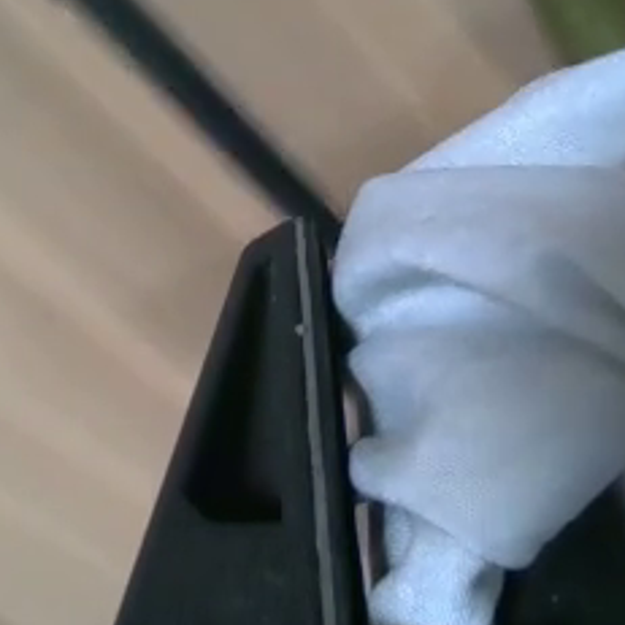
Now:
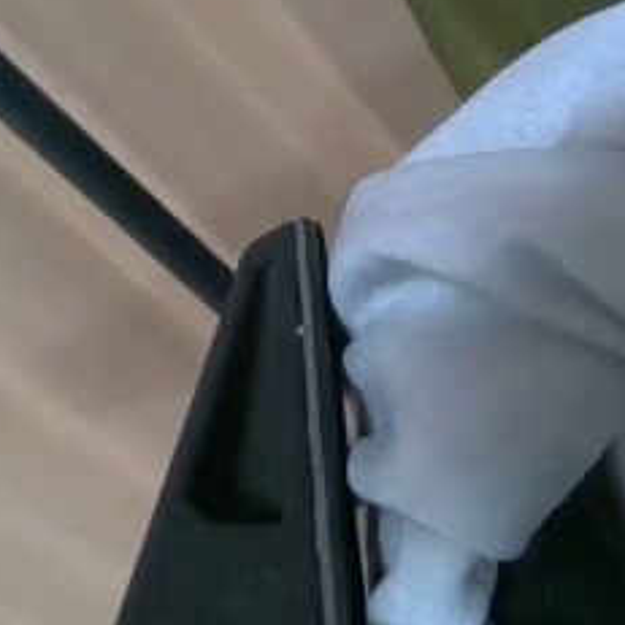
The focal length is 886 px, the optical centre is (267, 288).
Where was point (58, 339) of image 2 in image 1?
[153, 286]
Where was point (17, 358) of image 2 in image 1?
[113, 303]
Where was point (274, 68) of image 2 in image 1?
[387, 13]
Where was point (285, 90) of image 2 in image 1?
[397, 36]
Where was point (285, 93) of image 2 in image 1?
[397, 39]
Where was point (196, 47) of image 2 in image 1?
out of view
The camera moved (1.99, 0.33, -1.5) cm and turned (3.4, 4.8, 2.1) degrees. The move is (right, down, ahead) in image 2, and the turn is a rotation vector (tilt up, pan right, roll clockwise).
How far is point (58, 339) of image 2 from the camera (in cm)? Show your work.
In image 1: (153, 286)
Lens distortion: small
With the camera's turn undone = (153, 286) rotated by (-3.4, -4.8, -2.1) degrees = (77, 345)
Disparity in x = 77 - 58 = 19 px
Pixels from centre = 77 - 267 = -190 px
Depth = (focal length * move right - pixels from centre * move ahead) / disparity = (886 * 1.99 - (-190) * (-1.5)) / 19 = (1763.14 - 285) / 19 = 1478.14 / 19 = 77.8 cm
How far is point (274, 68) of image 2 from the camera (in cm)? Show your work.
In image 1: (387, 13)
Lens distortion: small
With the camera's turn undone = (387, 13) rotated by (-3.4, -4.8, -2.1) degrees = (302, 69)
Disparity in x = 302 - 274 = 28 px
Pixels from centre = 302 - 267 = 35 px
Depth = (focal length * move right - pixels from centre * move ahead) / disparity = (886 * 1.99 - 35 * (-1.5)) / 28 = (1763.14 - (-52.5)) / 28 = 1815.64 / 28 = 64.8 cm
